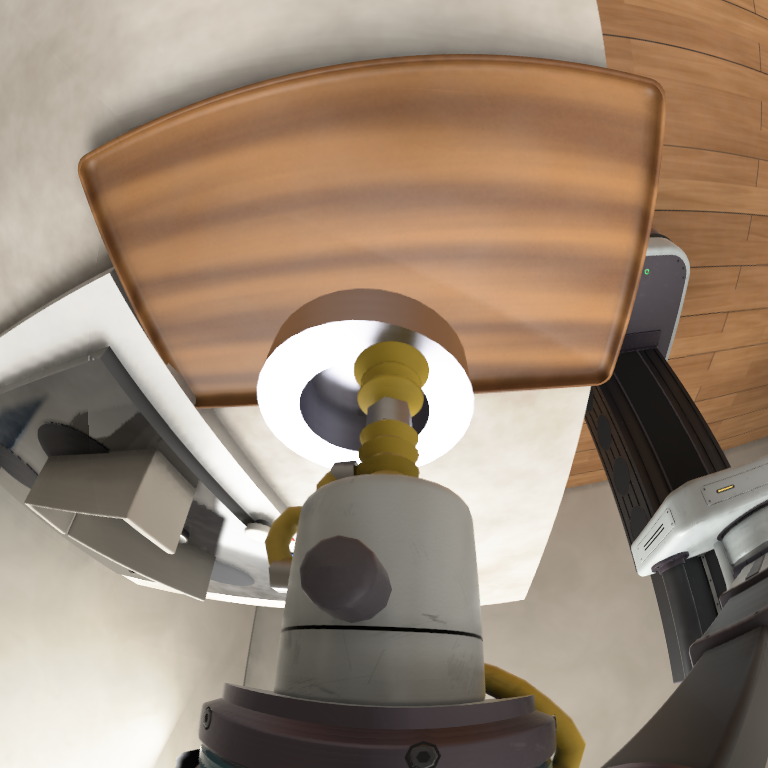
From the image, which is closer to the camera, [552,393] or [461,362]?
[461,362]

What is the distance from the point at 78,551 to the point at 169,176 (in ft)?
4.418

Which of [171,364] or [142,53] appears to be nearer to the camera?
[142,53]

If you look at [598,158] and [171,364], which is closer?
[598,158]

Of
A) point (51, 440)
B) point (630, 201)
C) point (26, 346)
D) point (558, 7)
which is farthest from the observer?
point (51, 440)

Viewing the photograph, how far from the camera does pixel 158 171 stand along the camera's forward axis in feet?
0.612

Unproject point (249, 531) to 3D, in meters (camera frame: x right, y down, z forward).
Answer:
(-0.176, 0.193, 0.448)

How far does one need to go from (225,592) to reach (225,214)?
0.831m

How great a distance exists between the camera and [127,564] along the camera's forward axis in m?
0.428

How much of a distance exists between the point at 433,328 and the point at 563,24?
0.667ft

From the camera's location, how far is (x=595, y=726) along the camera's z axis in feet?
3.517

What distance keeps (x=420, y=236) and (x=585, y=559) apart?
2.190 metres

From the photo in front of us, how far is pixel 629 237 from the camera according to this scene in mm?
206

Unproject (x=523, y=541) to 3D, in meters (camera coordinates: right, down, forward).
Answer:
(0.221, 0.249, 0.535)

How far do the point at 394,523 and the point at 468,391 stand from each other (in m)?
0.074

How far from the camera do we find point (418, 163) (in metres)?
0.189

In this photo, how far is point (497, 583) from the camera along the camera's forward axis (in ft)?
2.250

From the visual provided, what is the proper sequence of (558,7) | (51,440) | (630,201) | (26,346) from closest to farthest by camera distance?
(558,7) → (630,201) → (26,346) → (51,440)

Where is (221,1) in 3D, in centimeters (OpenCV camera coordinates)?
(-9.3, -21.8, 12.0)

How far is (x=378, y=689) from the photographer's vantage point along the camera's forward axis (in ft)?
0.137

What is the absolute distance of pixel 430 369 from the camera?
0.122 m

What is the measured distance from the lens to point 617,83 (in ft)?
0.455

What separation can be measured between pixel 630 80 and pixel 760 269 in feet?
5.961
